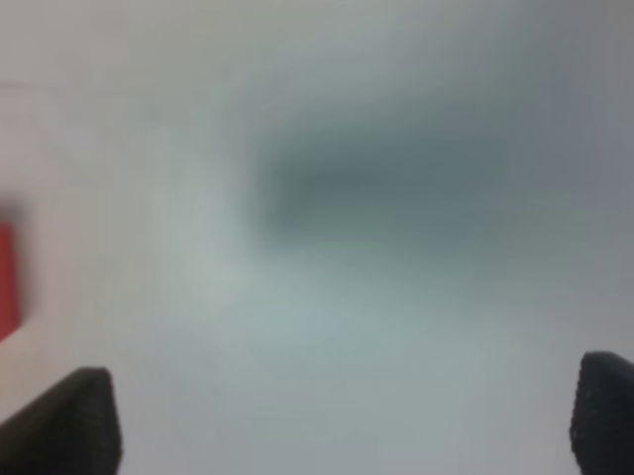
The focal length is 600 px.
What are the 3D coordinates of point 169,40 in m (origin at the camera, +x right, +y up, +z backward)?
(-0.048, 0.064, -0.195)

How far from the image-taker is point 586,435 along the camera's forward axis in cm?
11.4

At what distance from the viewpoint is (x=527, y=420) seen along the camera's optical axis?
216 millimetres

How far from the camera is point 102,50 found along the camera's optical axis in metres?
0.20

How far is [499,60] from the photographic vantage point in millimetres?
190

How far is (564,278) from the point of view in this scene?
20.4 centimetres

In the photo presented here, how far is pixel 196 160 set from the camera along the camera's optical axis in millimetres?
203

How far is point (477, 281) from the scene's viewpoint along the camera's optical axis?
0.677ft

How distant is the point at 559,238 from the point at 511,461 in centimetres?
8.3

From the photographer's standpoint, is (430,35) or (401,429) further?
(401,429)

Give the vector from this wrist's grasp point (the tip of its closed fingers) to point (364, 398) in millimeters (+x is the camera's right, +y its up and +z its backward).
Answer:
(14, -28, -98)

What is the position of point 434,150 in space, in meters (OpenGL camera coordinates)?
(0.038, 0.029, -0.197)

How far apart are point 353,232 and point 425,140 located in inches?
1.52

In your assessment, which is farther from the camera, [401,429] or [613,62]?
[401,429]

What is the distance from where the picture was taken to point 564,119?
193 millimetres

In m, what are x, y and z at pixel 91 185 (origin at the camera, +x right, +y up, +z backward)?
(-0.078, 0.018, -0.207)

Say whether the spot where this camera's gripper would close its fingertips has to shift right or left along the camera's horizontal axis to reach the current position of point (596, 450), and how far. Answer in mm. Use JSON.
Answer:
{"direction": "right", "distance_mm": 48}

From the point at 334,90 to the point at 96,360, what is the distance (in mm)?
129

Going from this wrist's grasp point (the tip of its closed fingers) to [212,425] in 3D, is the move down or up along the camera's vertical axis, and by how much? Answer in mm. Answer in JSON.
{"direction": "down", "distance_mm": 39}

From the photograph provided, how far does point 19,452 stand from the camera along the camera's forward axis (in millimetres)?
87

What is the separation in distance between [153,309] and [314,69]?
10.1cm

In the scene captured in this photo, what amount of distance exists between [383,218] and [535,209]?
1.95 inches

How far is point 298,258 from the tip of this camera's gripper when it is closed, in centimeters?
9.2

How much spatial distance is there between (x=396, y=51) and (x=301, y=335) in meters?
0.10
